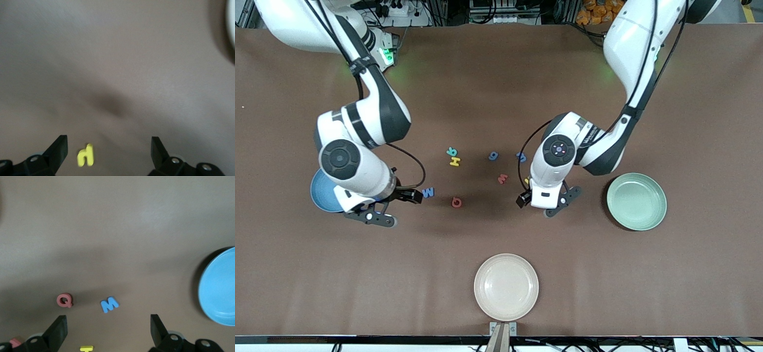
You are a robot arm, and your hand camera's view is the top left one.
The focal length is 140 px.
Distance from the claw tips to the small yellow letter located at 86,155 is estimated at 80 millimetres.
